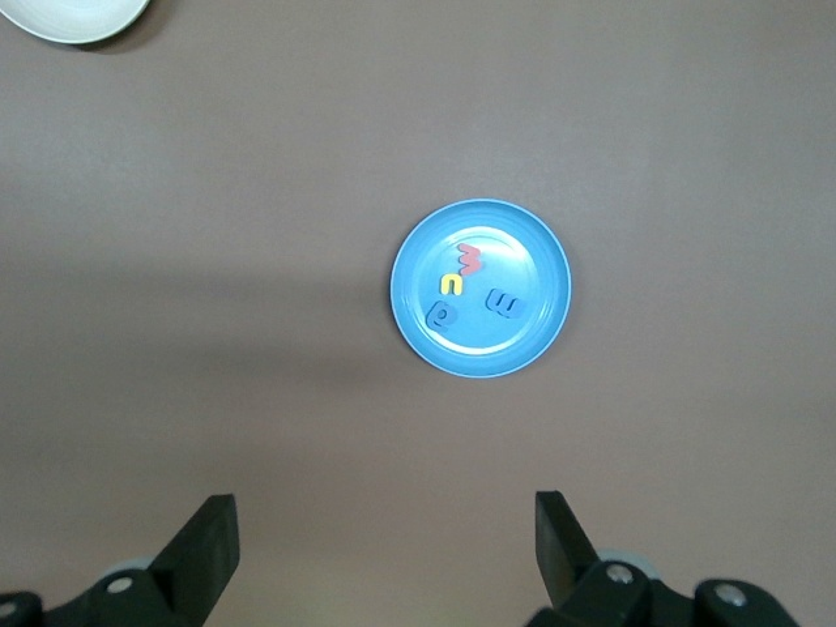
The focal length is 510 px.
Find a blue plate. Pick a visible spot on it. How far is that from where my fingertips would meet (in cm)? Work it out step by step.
Where the fingertips would meet: pixel (387, 499), depth ≈ 16.4 cm
Blue plate: pixel (480, 273), depth ≈ 56.8 cm
Forward = object depth - fingertip depth = 56.8 - 16.4 = 40.4 cm
Right of the fingertips ≈ 7.7 cm
Down from the fingertips ≈ -10.7 cm
Total distance = sqrt(forward^2 + right^2 + down^2) = sqrt(40.4^2 + 7.7^2 + (-10.7)^2) = 42.5 cm
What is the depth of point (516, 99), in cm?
54.2
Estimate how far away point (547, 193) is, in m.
0.557
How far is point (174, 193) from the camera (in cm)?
56.4
